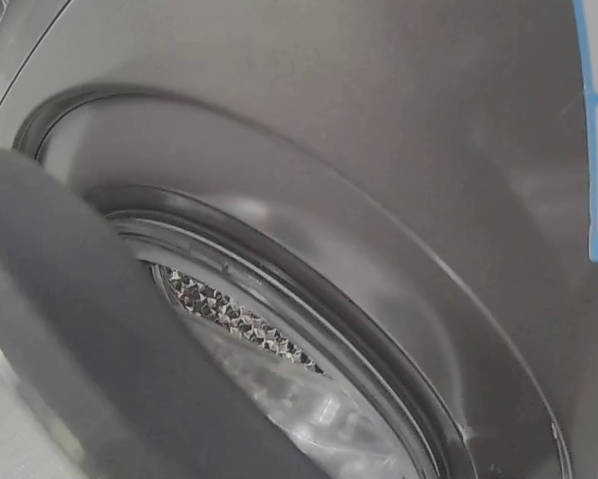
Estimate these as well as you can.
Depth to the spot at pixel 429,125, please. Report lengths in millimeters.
Roughly 89 millimeters from the viewpoint.

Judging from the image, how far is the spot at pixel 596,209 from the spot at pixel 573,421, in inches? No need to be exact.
About 3 inches.

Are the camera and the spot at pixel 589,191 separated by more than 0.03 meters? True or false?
true

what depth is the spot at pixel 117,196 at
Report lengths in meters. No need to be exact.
Somewhere near 0.19 meters.

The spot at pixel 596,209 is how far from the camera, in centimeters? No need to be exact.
7 centimeters.

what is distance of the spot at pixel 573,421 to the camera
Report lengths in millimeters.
Roughly 103 millimeters.

